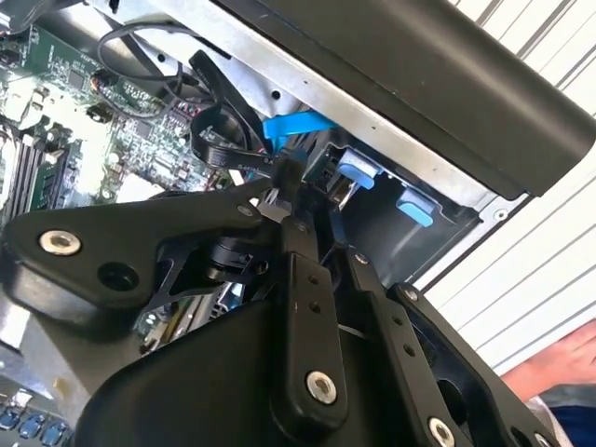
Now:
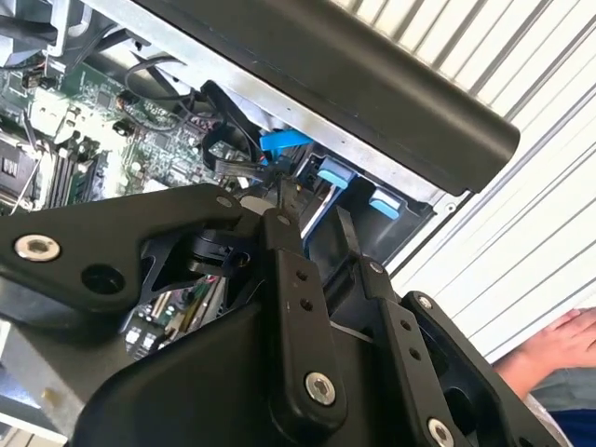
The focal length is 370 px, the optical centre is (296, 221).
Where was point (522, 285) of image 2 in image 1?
[536, 297]
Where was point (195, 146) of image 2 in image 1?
[182, 137]
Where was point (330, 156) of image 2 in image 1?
[351, 147]
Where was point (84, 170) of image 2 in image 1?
[52, 161]
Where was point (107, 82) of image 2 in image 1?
[80, 59]
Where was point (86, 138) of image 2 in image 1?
[56, 124]
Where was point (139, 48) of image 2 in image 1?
[114, 9]
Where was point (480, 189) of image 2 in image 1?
[543, 192]
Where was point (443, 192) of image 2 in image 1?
[494, 194]
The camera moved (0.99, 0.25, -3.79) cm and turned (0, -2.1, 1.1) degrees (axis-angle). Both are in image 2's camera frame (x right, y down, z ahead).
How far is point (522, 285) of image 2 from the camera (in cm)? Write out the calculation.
Match in image 1: (536, 297)
Lens distortion: small
Without the rotation = (536, 297) rotated by (0, 2.1, -1.1) degrees = (557, 294)
Parallax in x = 557 - 522 = 35 px
Pixels from centre = 557 - 296 = 261 px
Depth = (focal length * move right - pixels from centre * move ahead) / parallax = (370 * 0.99 - 261 * (-3.79)) / 35 = (366.3 - (-989.19)) / 35 = 1355.49 / 35 = 38.7 cm
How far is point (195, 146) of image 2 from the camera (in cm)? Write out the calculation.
Match in image 1: (182, 137)
Lens distortion: small
Without the rotation = (182, 137) rotated by (0, 2.1, -1.1) degrees = (195, 140)
Parallax in y = 140 - 146 = -6 px, too small to triangulate
Estimated depth ~ 33.7 cm
